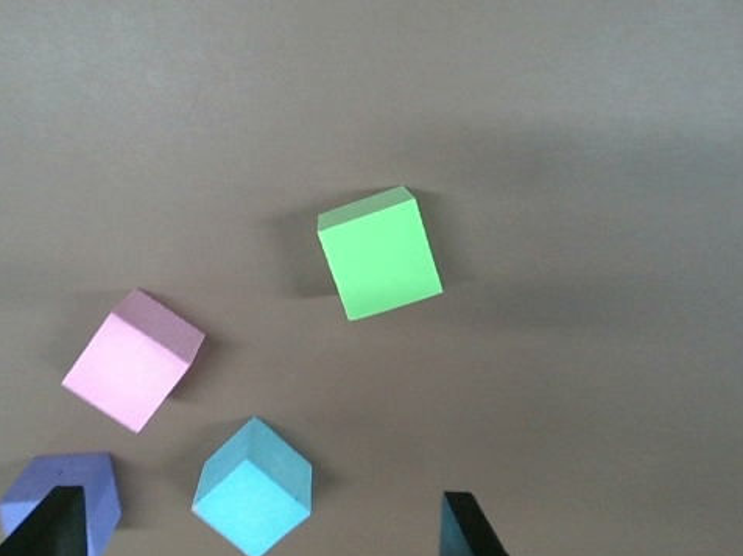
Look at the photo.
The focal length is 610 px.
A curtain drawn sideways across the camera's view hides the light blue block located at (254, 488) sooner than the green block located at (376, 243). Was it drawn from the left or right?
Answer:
left
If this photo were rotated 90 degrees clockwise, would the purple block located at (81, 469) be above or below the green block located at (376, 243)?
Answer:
above
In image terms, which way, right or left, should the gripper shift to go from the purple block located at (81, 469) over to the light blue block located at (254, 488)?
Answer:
right
